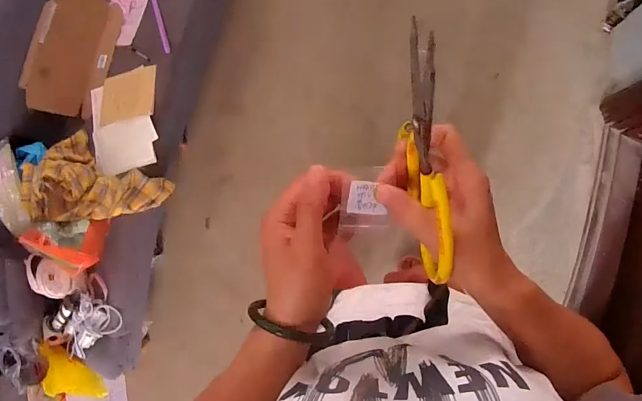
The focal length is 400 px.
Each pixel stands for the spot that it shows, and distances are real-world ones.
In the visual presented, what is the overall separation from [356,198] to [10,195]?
1.42 metres

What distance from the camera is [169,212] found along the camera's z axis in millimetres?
1480

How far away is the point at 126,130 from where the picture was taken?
4.144 feet

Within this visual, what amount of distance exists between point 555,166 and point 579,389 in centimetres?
130.4

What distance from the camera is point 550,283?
1349 mm

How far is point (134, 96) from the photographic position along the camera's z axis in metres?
1.24

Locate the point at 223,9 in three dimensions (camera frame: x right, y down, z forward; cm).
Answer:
(-39.5, -76.6, 142.8)

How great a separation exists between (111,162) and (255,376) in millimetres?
1227

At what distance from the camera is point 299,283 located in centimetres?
28.0

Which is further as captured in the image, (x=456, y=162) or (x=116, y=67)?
(x=116, y=67)

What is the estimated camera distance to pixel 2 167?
1.08 m

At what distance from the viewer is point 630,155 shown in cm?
126.8

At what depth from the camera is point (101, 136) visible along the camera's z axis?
1.29 metres

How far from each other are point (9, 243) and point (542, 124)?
2079 mm

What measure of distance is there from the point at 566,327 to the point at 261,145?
4.298 feet

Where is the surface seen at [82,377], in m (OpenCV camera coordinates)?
(-0.975, 0.704, 1.274)

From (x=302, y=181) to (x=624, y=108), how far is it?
1.58 meters

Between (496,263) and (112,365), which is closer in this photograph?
(496,263)

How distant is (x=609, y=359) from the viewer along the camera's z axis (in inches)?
11.31

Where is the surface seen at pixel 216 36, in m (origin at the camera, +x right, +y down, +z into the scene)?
(-0.421, -0.653, 1.447)
